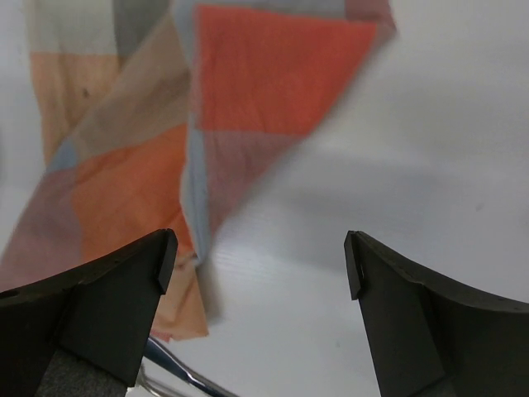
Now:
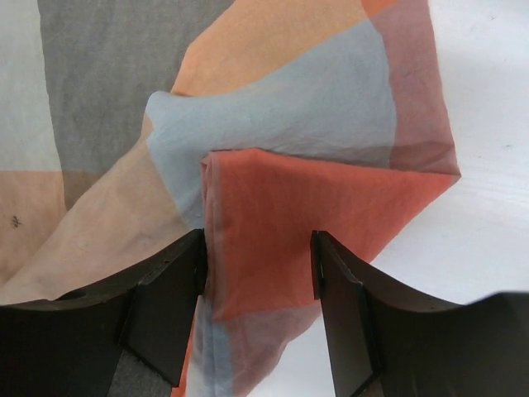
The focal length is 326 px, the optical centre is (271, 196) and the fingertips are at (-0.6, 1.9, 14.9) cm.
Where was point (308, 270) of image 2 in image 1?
[275, 105]
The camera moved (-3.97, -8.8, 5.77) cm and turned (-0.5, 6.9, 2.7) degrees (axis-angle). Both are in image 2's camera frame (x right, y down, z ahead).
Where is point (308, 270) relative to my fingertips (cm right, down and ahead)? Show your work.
Match in image 1: (275, 105)
Lens distortion: small
Corrected for the turn = (275, 105) rotated by (0.5, -6.9, -2.7) degrees = (231, 102)
Shift in y = 102 - 270 = -168 px
Pixels from centre = 102 - 196 = -94 px
Depth = (focal length × move down - pixels from centre × move ahead) / shift = (326 × (-8.8) - (-94) × 5.77) / (-168) = (-2868.8 - (-542.38)) / (-168) = -2326.42 / (-168) = 13.8 cm
Right of the camera = (x - centre x) × depth / focal length = (308 - 271) × 13.8 / 326 = 1.6 cm
Down from the camera = (y - centre y) × depth / focal length = (270 - 196) × 13.8 / 326 = 3.1 cm
From the fingertips = (right, down, depth) - fingertips = (1.6, 3.1, 13.8) - (-0.6, 1.9, 14.9) = (2.2, 1.2, -1.1) cm
Would the fingertips close on that exact spot? maybe
